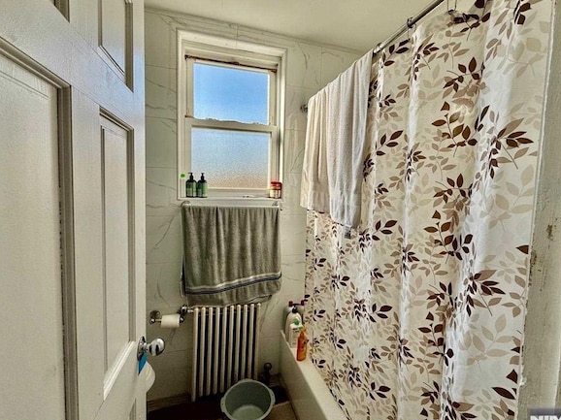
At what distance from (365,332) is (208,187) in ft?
4.03

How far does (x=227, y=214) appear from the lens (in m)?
1.62

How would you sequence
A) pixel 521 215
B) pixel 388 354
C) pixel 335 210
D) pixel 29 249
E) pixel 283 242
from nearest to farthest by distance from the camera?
pixel 29 249
pixel 521 215
pixel 388 354
pixel 335 210
pixel 283 242

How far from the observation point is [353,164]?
110cm

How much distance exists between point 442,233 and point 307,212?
3.55 ft

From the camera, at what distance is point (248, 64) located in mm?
1736

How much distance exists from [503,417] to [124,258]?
1005 mm

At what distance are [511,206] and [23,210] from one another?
0.88 m

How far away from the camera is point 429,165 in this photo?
30.9 inches

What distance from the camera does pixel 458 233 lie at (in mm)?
737

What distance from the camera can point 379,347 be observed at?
3.31 feet

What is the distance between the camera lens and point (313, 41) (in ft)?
5.50

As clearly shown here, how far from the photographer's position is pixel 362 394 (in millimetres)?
1143

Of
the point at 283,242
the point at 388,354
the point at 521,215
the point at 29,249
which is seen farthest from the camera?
the point at 283,242

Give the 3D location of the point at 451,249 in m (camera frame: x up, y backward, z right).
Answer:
(-0.11, -0.75, 0.49)

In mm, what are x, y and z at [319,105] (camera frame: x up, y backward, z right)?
(585, -1425, 218)

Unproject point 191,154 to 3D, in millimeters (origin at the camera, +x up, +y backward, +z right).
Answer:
(361, -1664, -576)

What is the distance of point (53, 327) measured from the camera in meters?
0.40

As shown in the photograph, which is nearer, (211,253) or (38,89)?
(38,89)

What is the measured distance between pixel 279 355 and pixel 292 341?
0.24 meters

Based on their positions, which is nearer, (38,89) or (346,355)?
(38,89)

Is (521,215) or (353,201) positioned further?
(353,201)

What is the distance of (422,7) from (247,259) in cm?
173
